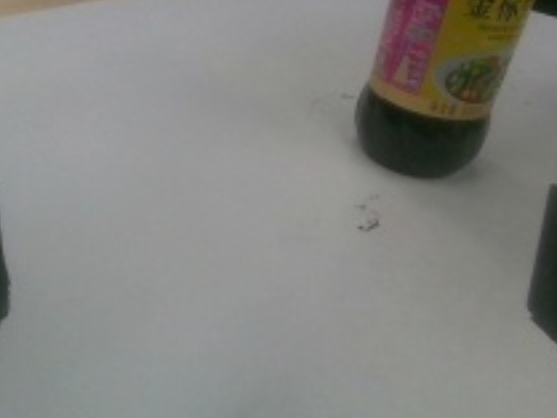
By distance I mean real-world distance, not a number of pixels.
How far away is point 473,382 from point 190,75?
24.0cm

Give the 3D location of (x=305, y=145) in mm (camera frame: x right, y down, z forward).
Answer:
(13, -34, 310)

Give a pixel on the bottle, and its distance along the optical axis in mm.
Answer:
[457,27], 258 mm

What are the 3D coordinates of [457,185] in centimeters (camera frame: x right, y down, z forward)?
(8.8, -1.2, 30.1)

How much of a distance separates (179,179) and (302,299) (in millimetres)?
86

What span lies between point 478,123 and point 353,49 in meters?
0.17

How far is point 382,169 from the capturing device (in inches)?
11.88

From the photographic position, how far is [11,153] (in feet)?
0.86

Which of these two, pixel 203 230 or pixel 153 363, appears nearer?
pixel 153 363

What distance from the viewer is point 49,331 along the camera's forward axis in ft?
0.61

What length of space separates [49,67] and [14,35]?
5.6 centimetres

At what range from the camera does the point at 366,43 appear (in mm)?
446

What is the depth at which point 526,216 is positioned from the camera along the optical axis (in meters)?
0.29

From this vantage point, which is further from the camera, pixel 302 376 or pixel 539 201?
pixel 539 201

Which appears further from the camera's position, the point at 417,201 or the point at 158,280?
the point at 417,201

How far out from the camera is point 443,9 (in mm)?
256

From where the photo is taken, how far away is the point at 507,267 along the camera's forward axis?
255 mm

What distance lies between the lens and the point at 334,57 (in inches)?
16.30
